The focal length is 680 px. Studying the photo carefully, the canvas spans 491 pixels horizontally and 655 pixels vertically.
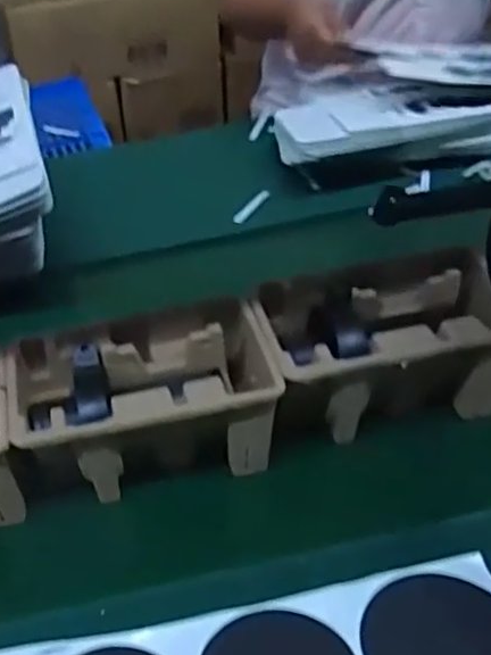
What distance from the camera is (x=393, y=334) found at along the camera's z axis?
0.60 meters

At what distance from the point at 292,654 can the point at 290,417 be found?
30.9 cm

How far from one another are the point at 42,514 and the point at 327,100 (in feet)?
2.61

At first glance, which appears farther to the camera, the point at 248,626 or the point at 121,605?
the point at 121,605

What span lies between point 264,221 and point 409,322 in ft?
1.27

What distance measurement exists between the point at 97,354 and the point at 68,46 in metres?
1.36

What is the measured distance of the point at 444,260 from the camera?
2.336 ft

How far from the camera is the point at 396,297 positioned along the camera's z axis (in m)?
0.68

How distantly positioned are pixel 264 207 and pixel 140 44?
39.63 inches

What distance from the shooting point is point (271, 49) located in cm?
159.3

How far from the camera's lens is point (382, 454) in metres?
0.70

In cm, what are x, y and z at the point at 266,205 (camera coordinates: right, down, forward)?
(2.2, -15.4, 99.4)

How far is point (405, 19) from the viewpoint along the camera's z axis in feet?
4.56

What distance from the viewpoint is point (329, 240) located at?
0.96 m

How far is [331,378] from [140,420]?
0.17 m

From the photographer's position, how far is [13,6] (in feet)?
5.52

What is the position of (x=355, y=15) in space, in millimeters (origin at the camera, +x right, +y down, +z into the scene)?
(181, -528, 1392)

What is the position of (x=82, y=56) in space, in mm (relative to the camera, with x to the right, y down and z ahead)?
(-406, -626, 1780)

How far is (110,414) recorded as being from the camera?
21.36 inches
